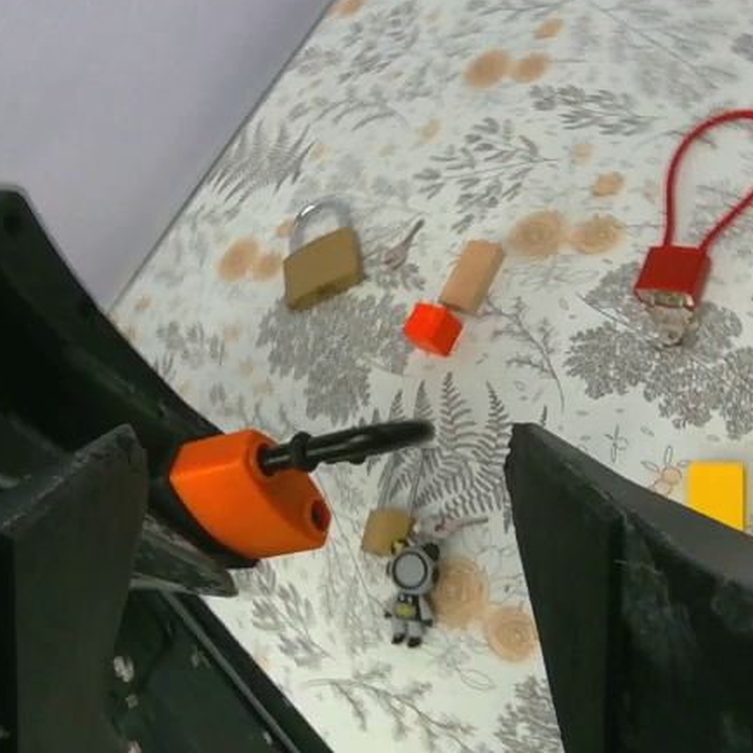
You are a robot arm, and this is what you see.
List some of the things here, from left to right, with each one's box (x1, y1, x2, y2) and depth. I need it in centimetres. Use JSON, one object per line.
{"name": "brass padlock", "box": [282, 199, 364, 310], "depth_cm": 58.5}
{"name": "small toy figure", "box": [384, 538, 441, 647], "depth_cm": 42.5}
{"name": "orange cube", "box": [403, 303, 462, 357], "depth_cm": 48.5}
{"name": "wooden block", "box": [440, 241, 505, 315], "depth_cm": 50.5}

